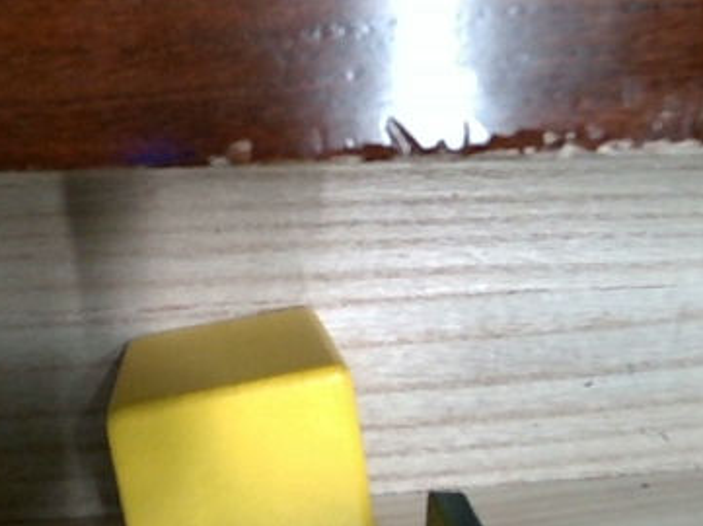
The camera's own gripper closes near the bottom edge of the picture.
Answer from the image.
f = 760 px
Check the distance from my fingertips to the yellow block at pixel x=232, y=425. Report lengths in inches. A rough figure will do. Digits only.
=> 1
